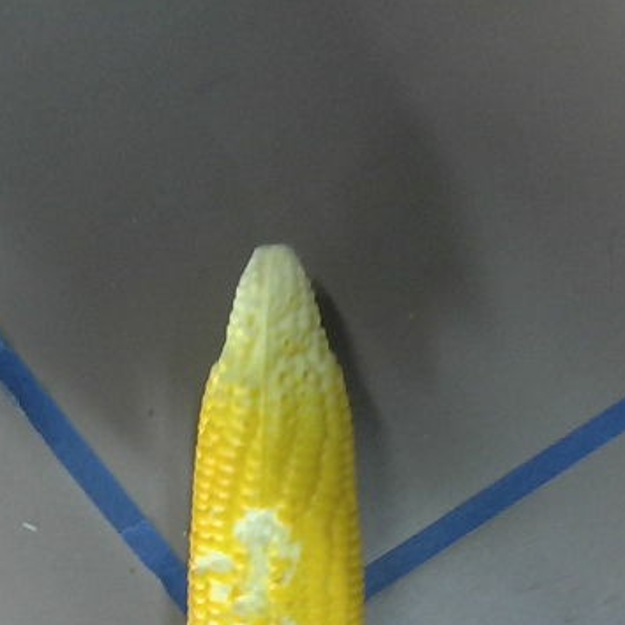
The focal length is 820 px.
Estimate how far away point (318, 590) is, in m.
0.220
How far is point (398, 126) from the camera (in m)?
0.239
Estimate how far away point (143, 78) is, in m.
0.230
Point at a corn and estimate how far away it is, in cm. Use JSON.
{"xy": [276, 578], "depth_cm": 21.6}
